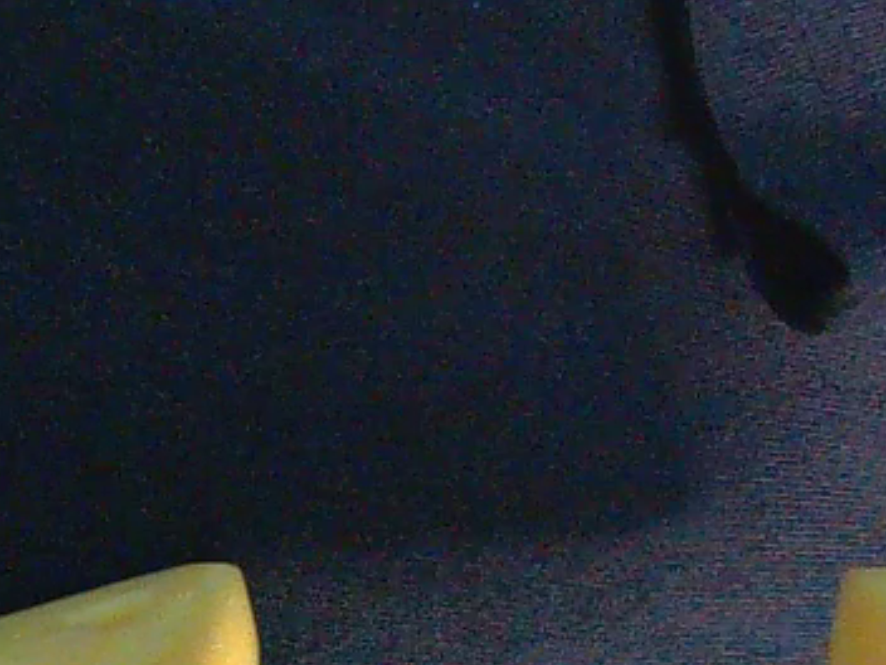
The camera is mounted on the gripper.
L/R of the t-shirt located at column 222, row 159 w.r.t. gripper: left
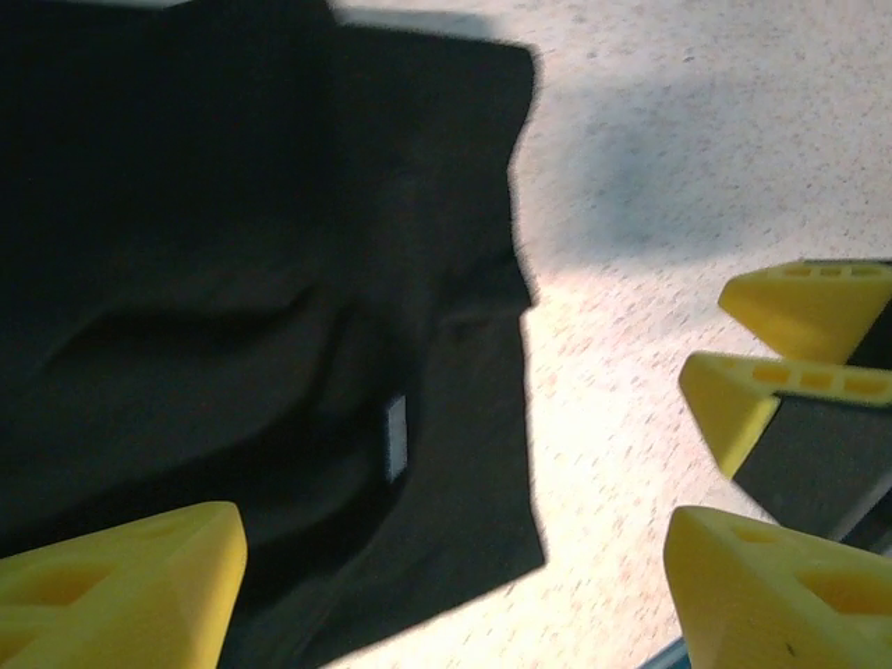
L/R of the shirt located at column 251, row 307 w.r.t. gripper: left
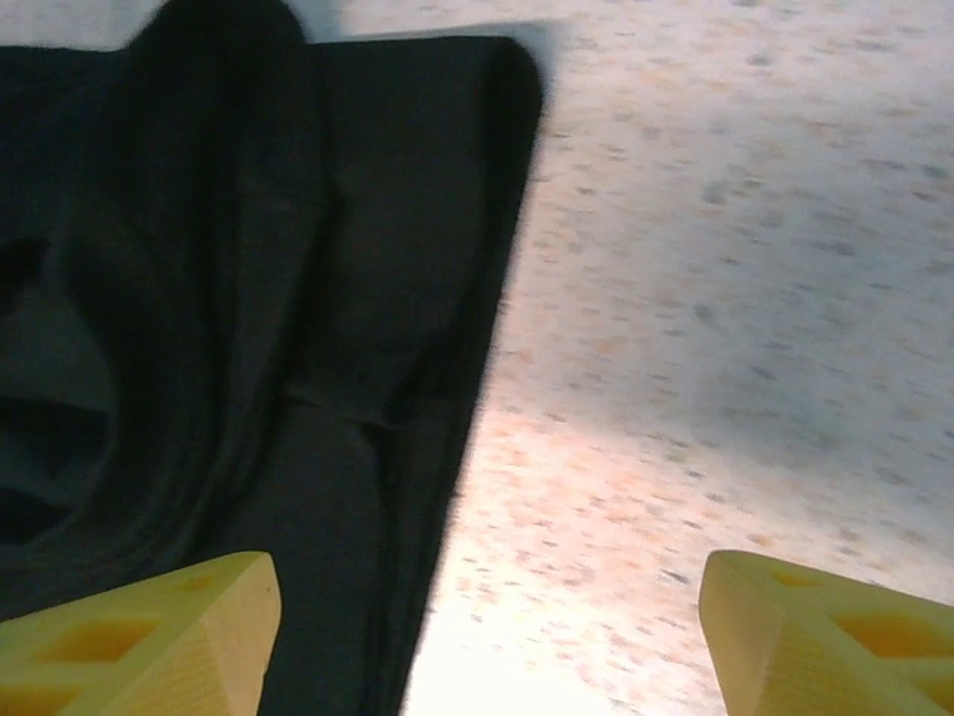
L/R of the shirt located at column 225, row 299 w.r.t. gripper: left
